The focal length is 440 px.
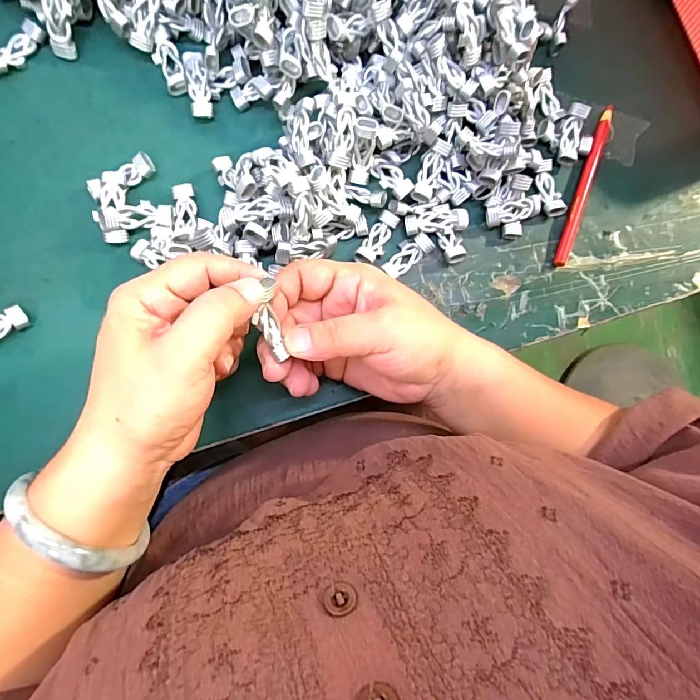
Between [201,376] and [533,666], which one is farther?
[201,376]

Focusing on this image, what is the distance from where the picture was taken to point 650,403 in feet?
0.919

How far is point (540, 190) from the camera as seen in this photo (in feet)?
1.112

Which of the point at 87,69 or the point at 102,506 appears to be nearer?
the point at 102,506

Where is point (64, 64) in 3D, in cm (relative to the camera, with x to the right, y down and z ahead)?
(-19.9, -19.9, 30.5)

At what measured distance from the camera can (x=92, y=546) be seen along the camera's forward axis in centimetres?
19.6

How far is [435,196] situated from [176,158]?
187 mm

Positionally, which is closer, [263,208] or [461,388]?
[461,388]

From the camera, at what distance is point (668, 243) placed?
1.157 ft

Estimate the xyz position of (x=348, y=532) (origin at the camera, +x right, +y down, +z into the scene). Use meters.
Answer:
(-0.001, 0.079, 0.189)

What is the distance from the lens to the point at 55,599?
0.204 meters

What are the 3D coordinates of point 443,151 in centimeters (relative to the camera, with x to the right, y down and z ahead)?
(6.7, -14.2, 31.4)

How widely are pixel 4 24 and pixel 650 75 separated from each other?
49.0 cm

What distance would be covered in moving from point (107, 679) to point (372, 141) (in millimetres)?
312

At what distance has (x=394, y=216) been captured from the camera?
0.317 metres

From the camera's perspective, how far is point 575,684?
5.50 inches

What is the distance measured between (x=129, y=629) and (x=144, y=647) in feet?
0.053

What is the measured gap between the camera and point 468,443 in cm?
22.3

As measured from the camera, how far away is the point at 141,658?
15.6cm

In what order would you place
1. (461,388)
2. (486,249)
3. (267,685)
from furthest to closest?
1. (486,249)
2. (461,388)
3. (267,685)

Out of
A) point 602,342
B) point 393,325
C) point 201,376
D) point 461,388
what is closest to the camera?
point 201,376

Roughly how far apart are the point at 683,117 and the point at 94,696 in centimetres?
52.9

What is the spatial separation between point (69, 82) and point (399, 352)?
0.985 ft
